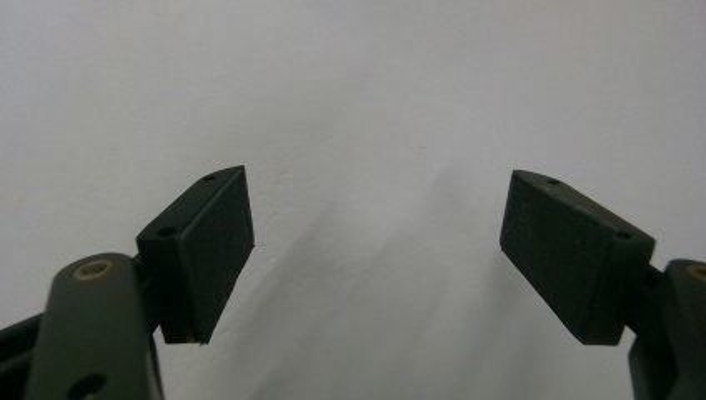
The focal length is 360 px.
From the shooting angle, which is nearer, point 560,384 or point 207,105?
point 560,384

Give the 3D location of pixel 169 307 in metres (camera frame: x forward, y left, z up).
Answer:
(0.074, 0.038, -0.022)

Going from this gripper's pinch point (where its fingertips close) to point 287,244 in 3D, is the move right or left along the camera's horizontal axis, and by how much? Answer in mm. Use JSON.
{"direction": "left", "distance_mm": 34}

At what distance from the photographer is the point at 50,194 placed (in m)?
0.14

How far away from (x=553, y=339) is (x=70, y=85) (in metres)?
0.22

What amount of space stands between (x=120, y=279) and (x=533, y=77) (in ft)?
0.53

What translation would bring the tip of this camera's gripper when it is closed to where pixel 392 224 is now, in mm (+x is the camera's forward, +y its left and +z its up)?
(21, -4, -7)

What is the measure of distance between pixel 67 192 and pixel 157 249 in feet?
0.36

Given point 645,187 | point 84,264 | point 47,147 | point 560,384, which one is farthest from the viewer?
point 47,147

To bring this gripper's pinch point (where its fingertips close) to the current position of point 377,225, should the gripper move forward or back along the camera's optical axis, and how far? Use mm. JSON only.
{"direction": "forward", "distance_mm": 21}

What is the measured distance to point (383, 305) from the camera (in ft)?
0.40

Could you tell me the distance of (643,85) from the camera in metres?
0.15

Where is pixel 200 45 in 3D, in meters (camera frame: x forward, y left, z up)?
(0.170, 0.072, 0.073)

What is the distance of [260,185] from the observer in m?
0.14

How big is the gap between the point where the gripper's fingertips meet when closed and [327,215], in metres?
0.03

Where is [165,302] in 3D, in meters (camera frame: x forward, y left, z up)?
(0.073, 0.038, -0.021)

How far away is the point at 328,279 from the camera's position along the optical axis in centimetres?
12.7

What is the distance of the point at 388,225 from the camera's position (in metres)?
0.13

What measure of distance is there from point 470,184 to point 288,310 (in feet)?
0.26

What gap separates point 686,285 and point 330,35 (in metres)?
0.15

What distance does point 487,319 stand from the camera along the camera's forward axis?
0.12 metres

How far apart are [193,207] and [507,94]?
13.0 cm

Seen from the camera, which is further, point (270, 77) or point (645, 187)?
point (270, 77)

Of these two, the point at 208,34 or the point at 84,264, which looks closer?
the point at 84,264

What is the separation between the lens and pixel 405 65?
0.16 meters

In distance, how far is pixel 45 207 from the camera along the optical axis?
0.469ft

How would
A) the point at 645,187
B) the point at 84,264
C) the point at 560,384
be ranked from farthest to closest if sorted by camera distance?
1. the point at 645,187
2. the point at 560,384
3. the point at 84,264
